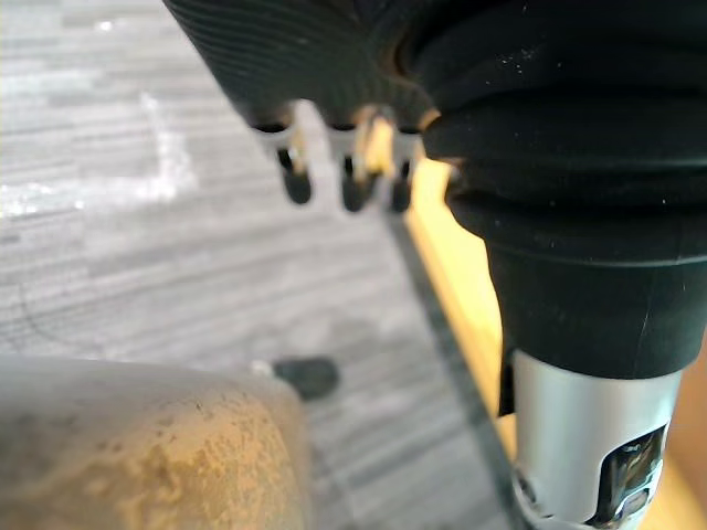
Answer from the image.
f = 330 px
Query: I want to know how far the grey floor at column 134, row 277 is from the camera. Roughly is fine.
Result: 50cm.
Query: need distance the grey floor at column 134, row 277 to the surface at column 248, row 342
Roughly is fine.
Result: 20cm.
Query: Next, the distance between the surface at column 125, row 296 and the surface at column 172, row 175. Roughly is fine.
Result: 23cm.
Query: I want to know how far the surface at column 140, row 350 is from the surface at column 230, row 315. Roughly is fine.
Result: 12cm.
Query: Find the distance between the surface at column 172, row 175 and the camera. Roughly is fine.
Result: 59cm.
